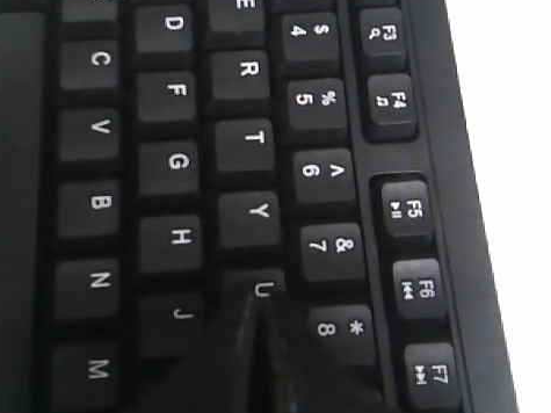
> Between point x=256, y=309 and point x=470, y=290, which is at greater depth? Format: JSON
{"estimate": "point x=470, y=290"}
> Give the depth of point x=497, y=127 relative to the camera. Answer in millimeters. Format: JSON
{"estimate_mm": 167}
> Tell me the distance from the camera to point x=406, y=164. Answer in millimeters. Format: JSON
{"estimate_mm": 146}
> Say whether point x=394, y=285 is located less than 63 millimeters from the camera that shot this. Format: JSON
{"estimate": false}
> Tell me how far it is between point x=394, y=285 and point x=256, y=309. Answer in millimeters. Format: JSON
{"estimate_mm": 42}
> Determine whether point x=368, y=159 is located at a distance greater than 75 millimeters from the camera. Format: JSON
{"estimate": true}
> For this image, is point x=432, y=332 less than 60 millimeters away from the camera? Format: JSON
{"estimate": false}
